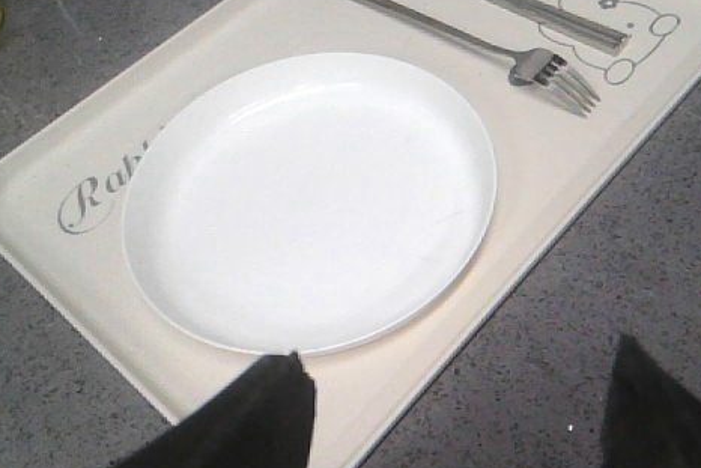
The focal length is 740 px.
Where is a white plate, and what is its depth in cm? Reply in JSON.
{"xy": [312, 200], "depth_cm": 38.0}
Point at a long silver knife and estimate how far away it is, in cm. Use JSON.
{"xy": [596, 35], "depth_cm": 43.2}
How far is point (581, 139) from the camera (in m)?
0.392
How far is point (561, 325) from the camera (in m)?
0.334
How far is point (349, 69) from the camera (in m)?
0.416
